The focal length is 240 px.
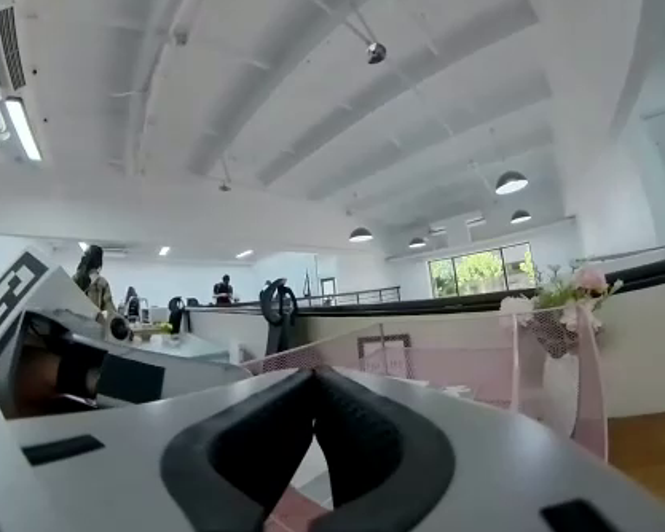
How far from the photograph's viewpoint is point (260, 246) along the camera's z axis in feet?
15.957

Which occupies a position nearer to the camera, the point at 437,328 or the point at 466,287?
the point at 437,328

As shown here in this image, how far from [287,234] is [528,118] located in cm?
510.4

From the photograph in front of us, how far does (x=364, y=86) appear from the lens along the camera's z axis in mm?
2766

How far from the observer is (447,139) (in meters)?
3.712

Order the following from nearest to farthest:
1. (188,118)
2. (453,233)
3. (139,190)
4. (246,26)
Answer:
(246,26) < (188,118) < (139,190) < (453,233)

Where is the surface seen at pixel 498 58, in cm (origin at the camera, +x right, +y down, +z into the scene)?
(216.0, -256.5, 208.8)

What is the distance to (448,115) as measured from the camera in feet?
10.535

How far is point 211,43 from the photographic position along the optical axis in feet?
5.599

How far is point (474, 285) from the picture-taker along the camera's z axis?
17.866 ft

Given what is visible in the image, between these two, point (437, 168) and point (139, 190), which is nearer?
point (139, 190)

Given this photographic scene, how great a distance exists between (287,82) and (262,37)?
0.622m

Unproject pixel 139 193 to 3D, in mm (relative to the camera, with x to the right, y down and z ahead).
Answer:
(-3561, -1294, 3556)

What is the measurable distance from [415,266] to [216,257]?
4.797 metres

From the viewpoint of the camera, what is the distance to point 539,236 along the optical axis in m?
4.624

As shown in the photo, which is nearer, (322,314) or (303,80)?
(322,314)

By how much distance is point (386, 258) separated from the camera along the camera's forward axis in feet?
20.227

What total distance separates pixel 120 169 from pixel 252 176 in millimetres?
2574

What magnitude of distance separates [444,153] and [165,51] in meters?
4.540

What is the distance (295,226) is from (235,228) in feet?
4.405

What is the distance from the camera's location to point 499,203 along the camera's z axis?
5.106 m

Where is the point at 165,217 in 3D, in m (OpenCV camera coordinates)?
(-3.166, -0.884, 3.903)

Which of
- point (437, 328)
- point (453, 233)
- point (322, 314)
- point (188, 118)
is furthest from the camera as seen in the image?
point (453, 233)
